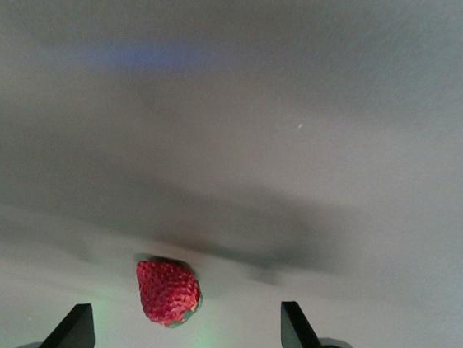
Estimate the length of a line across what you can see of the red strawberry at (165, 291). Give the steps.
Real size ≈ 3.1 cm
Edges: (141, 297), (199, 285)
Size in pixels = √((199 - 141)² + (297 - 285)²) = 59 px
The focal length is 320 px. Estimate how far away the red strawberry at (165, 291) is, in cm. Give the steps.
Depth = focal length × real size / size in pixels = 320 × 3.1 / 59 = 16.8 cm
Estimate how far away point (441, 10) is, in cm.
8.0
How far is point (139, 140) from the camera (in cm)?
12.4
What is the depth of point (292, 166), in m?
0.12
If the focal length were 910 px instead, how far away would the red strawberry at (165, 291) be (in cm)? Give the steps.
Depth = focal length × real size / size in pixels = 910 × 3.1 / 59 = 47.8 cm
